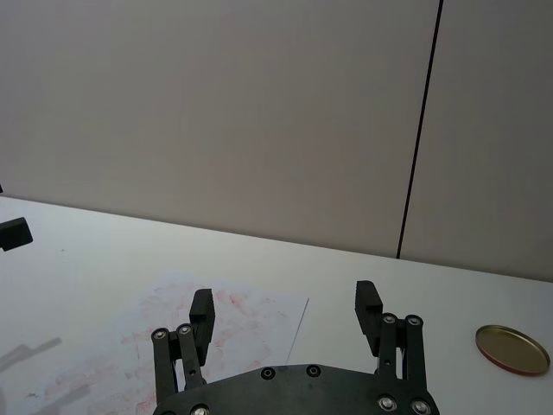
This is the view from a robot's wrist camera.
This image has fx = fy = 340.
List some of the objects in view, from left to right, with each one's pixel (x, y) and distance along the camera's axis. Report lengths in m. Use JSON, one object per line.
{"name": "white paper sheet", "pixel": [254, 328], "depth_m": 0.382}
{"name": "gold jar lid", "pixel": [512, 350], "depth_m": 0.356}

